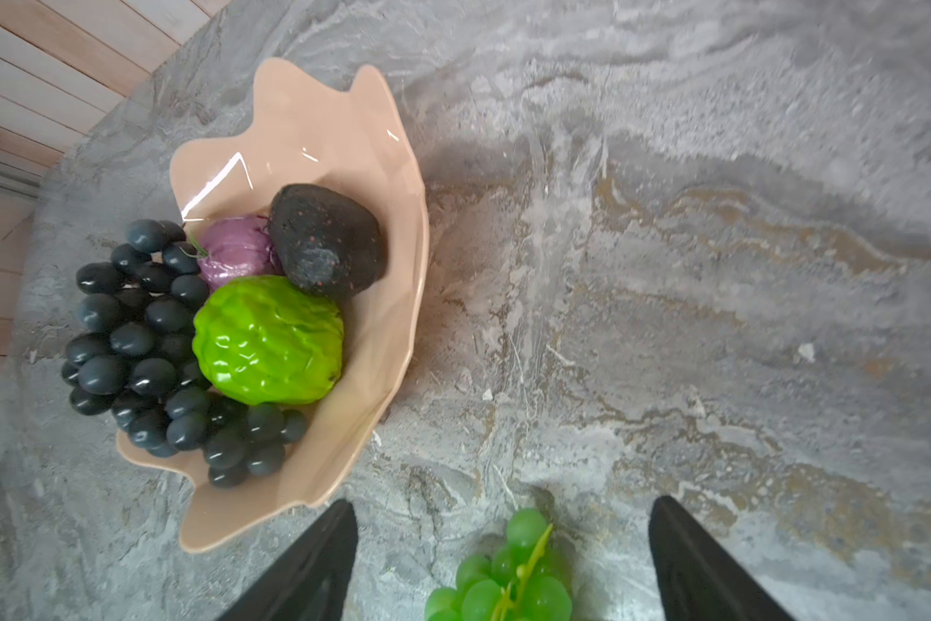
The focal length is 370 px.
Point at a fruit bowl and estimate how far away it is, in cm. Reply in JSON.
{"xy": [323, 135], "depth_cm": 24.1}
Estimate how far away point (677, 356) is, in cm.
16.5
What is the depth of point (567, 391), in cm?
18.3
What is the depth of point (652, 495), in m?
0.159
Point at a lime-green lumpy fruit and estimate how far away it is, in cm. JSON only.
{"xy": [267, 341], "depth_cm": 19.0}
